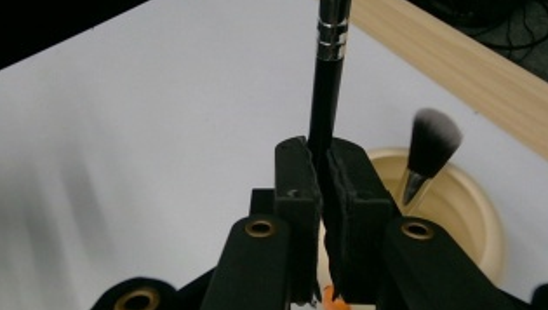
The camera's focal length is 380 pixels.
> The black brush at (331, 61) or the spot at pixel (120, 190), which one's closer?
Options: the spot at pixel (120, 190) | the black brush at (331, 61)
the black brush at (331, 61)
> Looking at this photo, what's the depth of the spot at pixel (387, 40)?
Options: 0.297 m | 0.204 m | 0.631 m | 0.433 m
0.433 m
> What is the distance between the camera and the spot at pixel (434, 126)?
Options: 0.106 m | 0.059 m | 0.033 m | 0.189 m
0.189 m
> What's the camera's distance to the spot at pixel (378, 155)?
Options: 0.106 m | 0.216 m
0.216 m
> Taking the spot at pixel (110, 283) as the reference, how far behind it is the spot at pixel (73, 141) in depth?
Options: 0.058 m | 0.086 m | 0.039 m | 0.127 m
0.086 m
